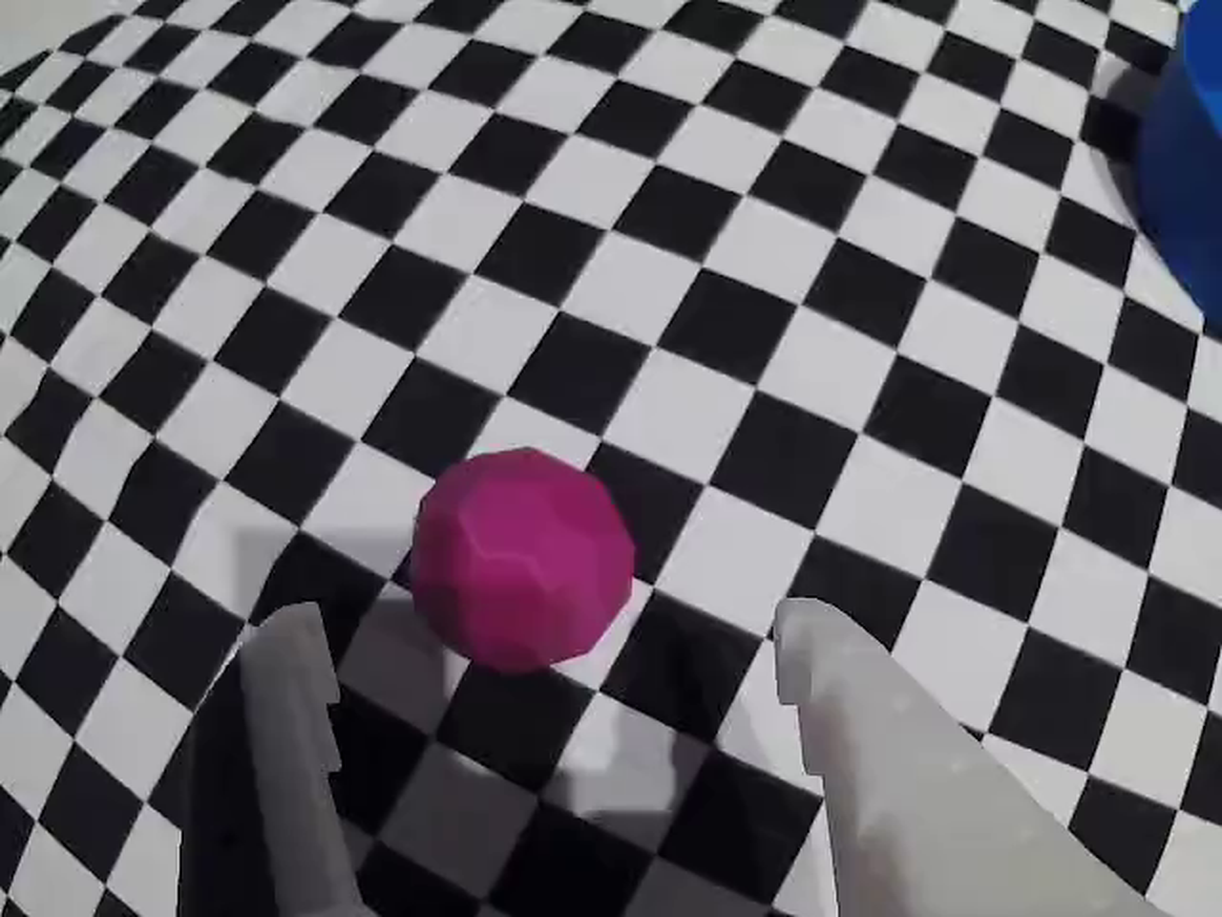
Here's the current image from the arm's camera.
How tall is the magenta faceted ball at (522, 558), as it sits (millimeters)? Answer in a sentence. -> I'd say 31 millimeters.
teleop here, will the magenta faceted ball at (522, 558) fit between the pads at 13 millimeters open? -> no
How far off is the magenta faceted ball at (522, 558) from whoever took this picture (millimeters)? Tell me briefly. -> Somewhere near 142 millimeters.
